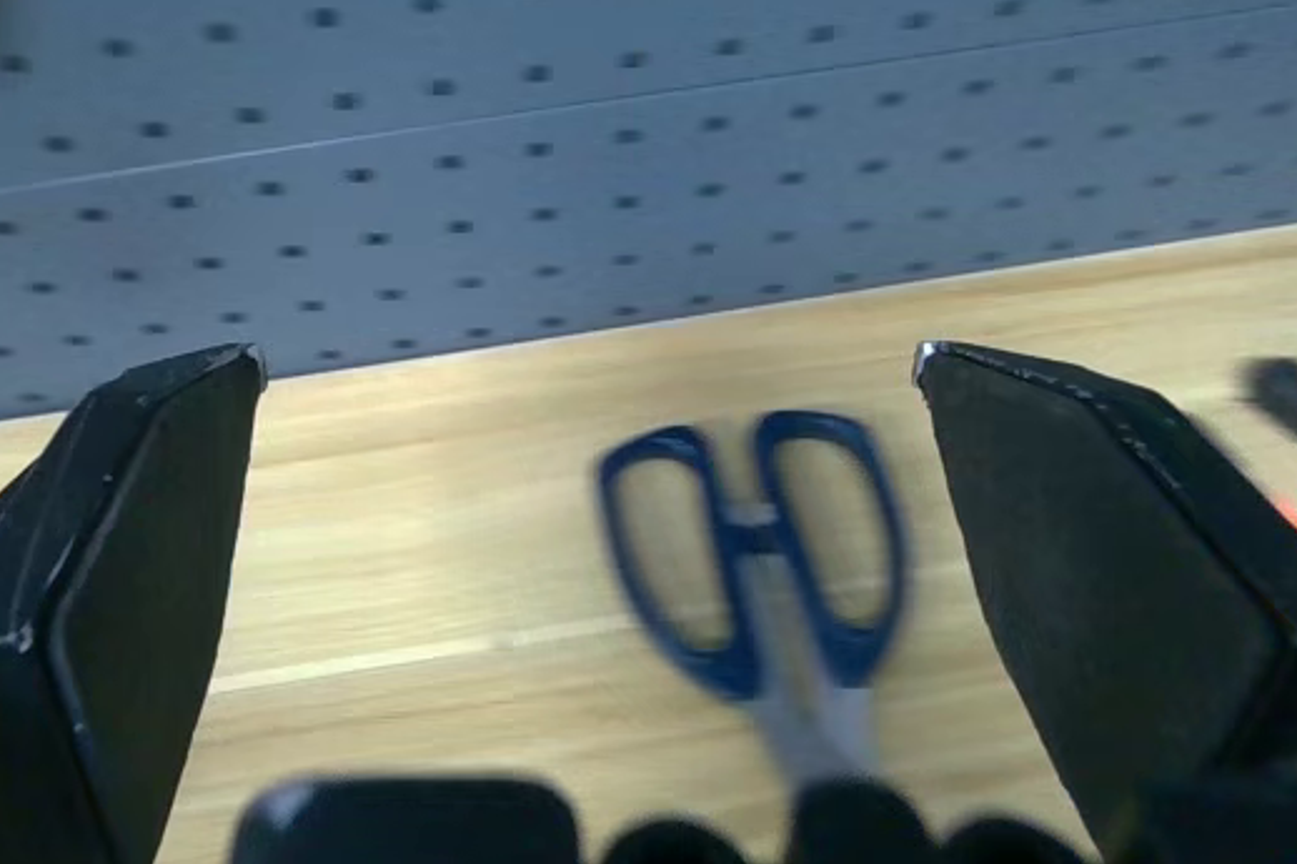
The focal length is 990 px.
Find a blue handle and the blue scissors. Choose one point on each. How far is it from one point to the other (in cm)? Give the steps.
Blue handle: pixel (850, 644), depth ~ 24.6 cm
Blue scissors: pixel (817, 745), depth ~ 23.1 cm
Offset across the image ~ 2.3 cm
Depth offset = 24.6 - 23.1 = 1.5 cm
Straight-line distance = sqrt(offset across the image**2 + depth offset**2) = sqrt(2.3**2 + 1.5**2) = 2.7 cm
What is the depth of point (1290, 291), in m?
0.309
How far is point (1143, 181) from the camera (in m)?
0.328
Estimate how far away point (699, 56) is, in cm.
26.7
